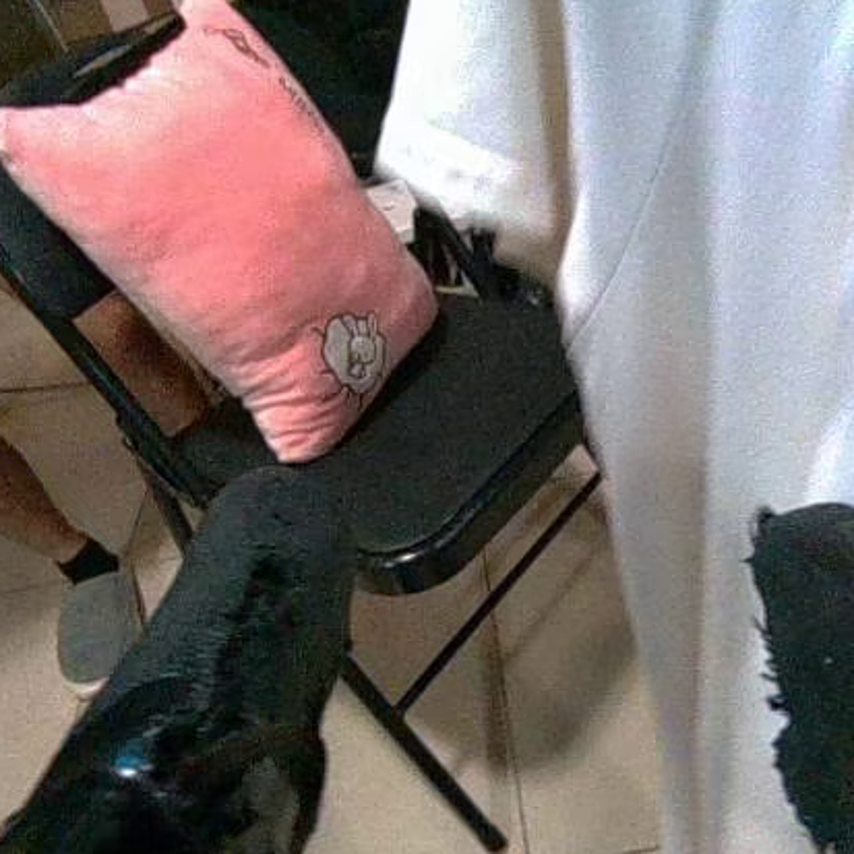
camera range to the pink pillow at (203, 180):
27.1 inches
